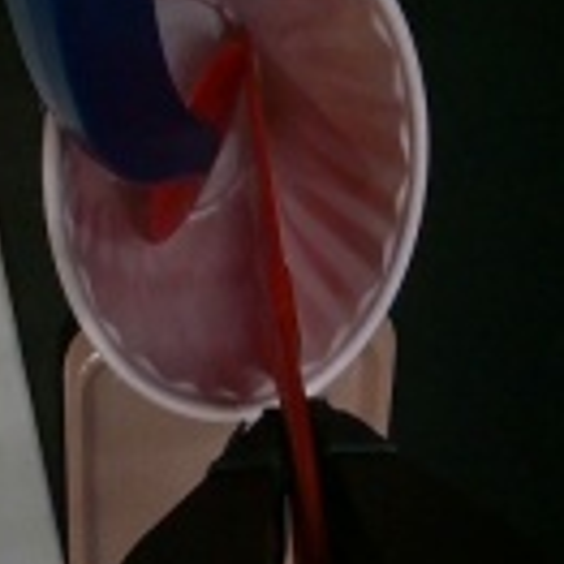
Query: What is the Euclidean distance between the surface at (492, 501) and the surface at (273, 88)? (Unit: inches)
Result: 8.9
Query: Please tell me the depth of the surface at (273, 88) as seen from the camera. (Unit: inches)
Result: 10.0
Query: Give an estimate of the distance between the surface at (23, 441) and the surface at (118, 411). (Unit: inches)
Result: 1.6
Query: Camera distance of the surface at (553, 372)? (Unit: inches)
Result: 14.4
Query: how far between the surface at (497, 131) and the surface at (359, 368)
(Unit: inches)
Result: 4.1
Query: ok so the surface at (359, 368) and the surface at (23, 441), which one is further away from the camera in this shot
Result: surface at (359, 368)
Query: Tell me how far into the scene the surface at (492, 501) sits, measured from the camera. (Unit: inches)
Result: 14.7
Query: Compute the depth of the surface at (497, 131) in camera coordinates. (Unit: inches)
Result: 12.5
